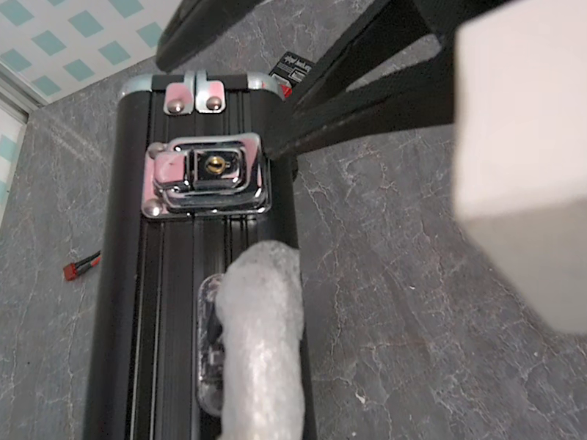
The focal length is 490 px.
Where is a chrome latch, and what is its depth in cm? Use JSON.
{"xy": [205, 174], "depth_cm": 15.3}
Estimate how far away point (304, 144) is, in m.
0.148
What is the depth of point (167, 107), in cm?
17.3
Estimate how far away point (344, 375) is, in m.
0.316
